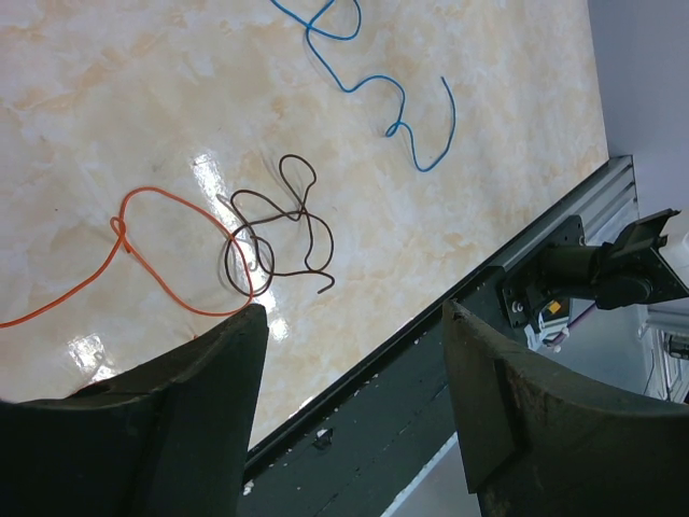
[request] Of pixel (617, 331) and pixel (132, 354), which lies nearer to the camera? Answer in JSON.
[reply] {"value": "pixel (132, 354)"}
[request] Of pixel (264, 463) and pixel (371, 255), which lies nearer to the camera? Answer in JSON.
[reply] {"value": "pixel (264, 463)"}
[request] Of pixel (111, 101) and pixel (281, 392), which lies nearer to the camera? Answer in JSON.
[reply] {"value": "pixel (111, 101)"}
